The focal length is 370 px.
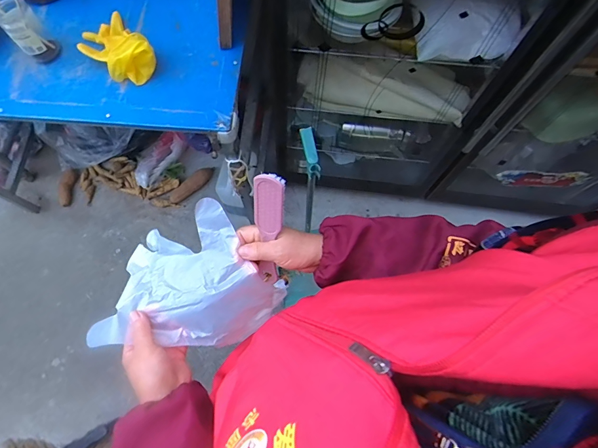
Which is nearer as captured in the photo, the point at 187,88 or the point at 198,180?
the point at 187,88

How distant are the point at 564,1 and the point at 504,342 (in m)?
0.736

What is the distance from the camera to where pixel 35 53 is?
0.720m

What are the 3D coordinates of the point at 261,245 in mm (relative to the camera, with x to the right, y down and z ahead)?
(-46, 27, 449)

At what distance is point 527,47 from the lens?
81.9cm

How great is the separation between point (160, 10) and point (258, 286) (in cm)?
68.2

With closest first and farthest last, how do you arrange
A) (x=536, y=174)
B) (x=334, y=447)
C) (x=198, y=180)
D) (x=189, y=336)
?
(x=334, y=447)
(x=189, y=336)
(x=536, y=174)
(x=198, y=180)

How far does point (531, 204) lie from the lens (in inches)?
55.32

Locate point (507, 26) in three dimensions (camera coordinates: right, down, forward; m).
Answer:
(0.454, -0.435, 0.863)

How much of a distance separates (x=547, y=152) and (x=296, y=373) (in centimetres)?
121.9

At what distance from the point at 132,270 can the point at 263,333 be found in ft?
0.698

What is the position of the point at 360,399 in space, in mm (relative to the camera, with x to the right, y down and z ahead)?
(31, 89, 193)

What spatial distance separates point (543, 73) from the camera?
906mm

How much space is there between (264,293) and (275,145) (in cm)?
83.8

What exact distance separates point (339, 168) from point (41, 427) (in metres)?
1.394

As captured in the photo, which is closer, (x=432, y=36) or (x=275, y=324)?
(x=275, y=324)

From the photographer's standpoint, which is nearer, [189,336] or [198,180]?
[189,336]

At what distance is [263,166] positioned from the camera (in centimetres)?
133.6

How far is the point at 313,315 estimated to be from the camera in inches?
12.41

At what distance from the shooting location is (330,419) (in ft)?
0.652

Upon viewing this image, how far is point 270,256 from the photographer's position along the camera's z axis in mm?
444

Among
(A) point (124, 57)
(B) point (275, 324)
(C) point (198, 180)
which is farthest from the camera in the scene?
(C) point (198, 180)

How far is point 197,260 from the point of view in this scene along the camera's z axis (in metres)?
0.453
